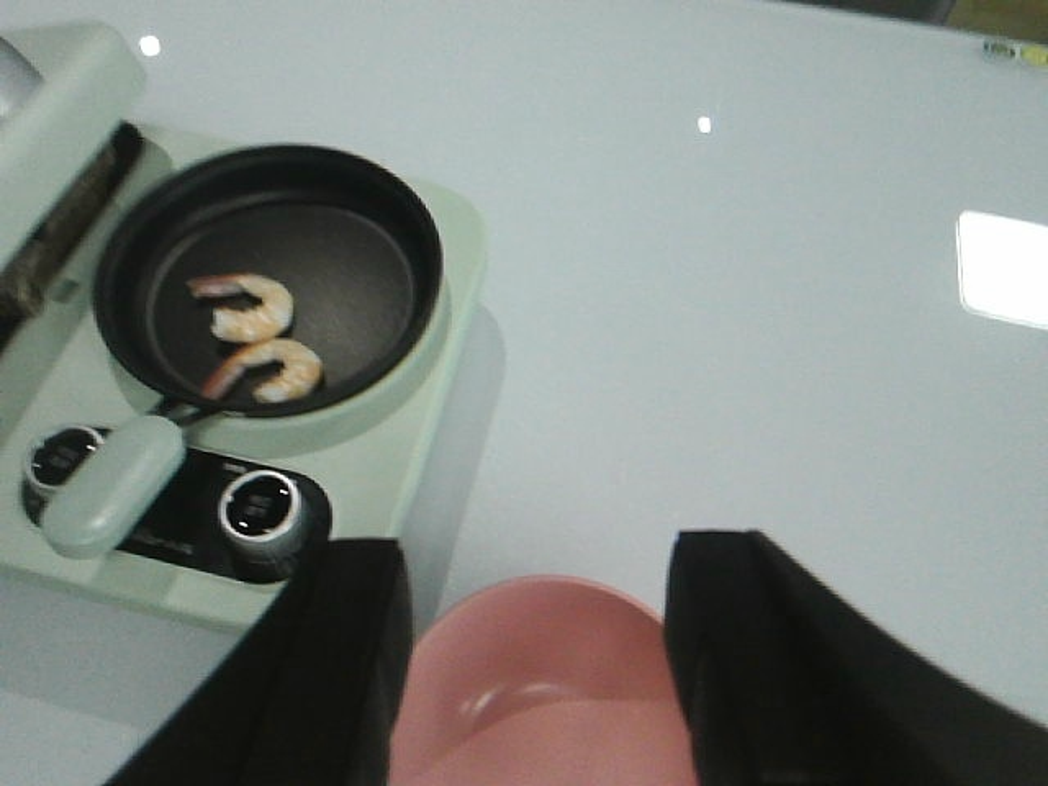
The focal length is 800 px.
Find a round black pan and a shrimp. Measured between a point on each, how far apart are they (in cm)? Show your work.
Round black pan: pixel (318, 220), depth ≈ 44.5 cm
Shrimp: pixel (246, 326), depth ≈ 39.3 cm
Difference in the image plane ≈ 6.6 cm
Depth difference = 44.5 - 39.3 = 5.2 cm
Total distance = √(difference in the image plane² + depth difference²) = √(6.6² + 5.2²) = 8.4 cm
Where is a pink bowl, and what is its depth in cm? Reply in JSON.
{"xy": [541, 683], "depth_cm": 35.3}
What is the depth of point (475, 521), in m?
0.406
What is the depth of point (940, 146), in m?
0.588
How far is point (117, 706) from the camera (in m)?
0.356
